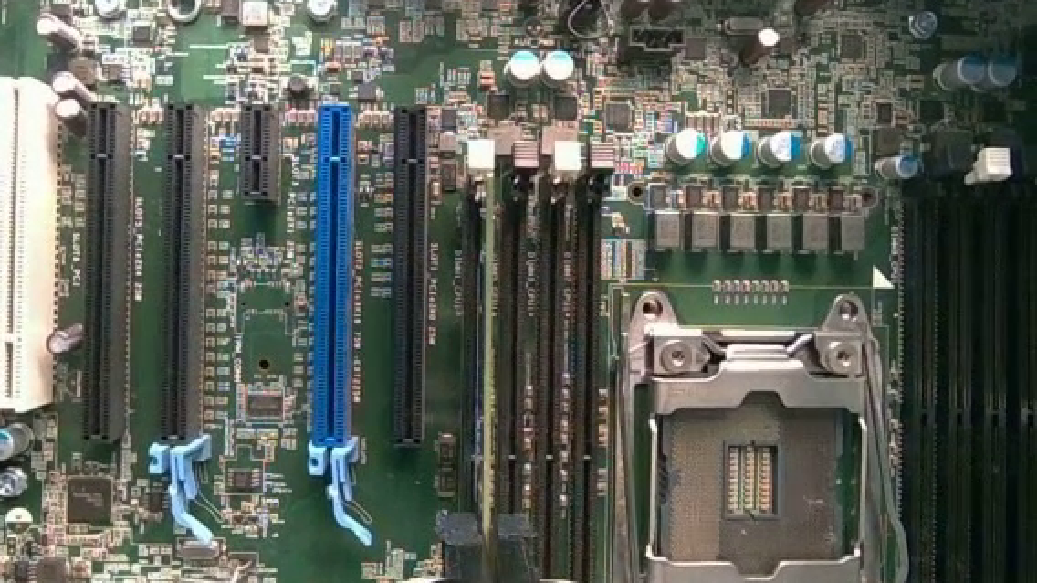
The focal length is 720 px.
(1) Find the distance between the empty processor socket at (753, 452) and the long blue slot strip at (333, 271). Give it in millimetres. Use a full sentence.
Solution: The real-world distance between the empty processor socket at (753, 452) and the long blue slot strip at (333, 271) is approximately 126 millimetres.
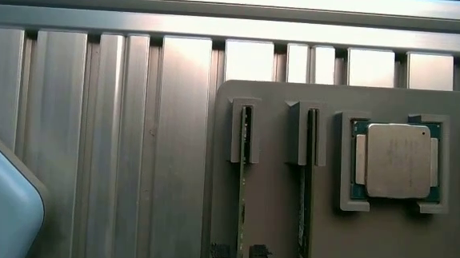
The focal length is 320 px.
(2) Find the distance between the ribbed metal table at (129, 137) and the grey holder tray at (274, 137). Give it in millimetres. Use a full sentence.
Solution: The real-world distance between the ribbed metal table at (129, 137) and the grey holder tray at (274, 137) is approximately 90 millimetres.
